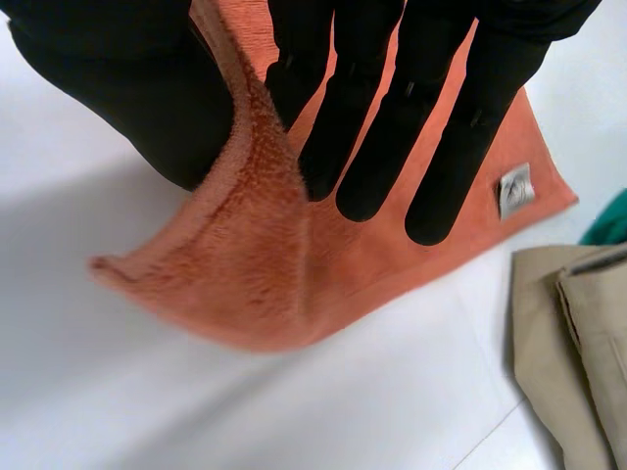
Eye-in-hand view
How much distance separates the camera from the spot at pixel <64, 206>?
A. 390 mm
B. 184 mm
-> B
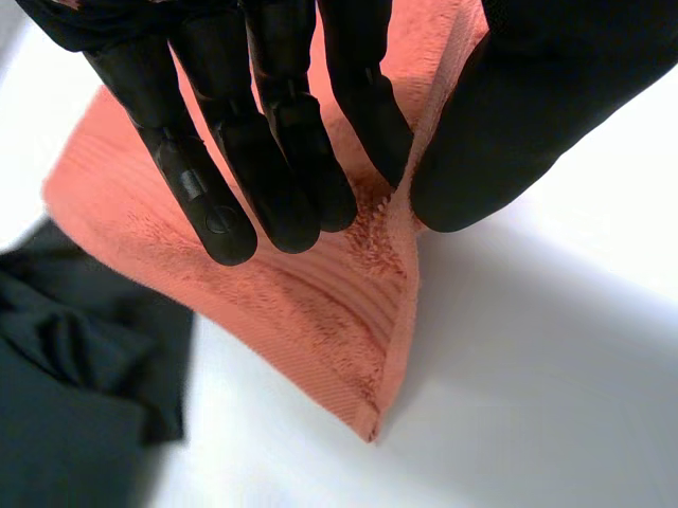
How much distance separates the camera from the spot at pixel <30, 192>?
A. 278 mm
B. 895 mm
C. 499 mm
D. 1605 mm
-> C
